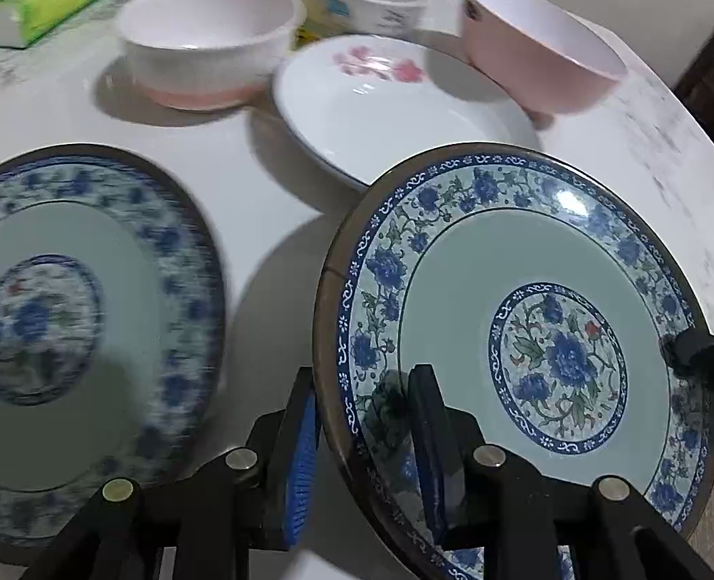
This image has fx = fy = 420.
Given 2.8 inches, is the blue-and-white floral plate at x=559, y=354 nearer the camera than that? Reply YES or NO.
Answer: NO
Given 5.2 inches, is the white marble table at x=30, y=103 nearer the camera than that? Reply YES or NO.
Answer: NO
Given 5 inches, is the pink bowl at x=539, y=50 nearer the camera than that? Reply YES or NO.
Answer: NO
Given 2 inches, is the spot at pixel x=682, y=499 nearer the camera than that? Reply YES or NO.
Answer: NO
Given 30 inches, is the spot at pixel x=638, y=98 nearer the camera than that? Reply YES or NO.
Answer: YES
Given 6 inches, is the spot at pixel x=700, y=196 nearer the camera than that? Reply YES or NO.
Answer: NO
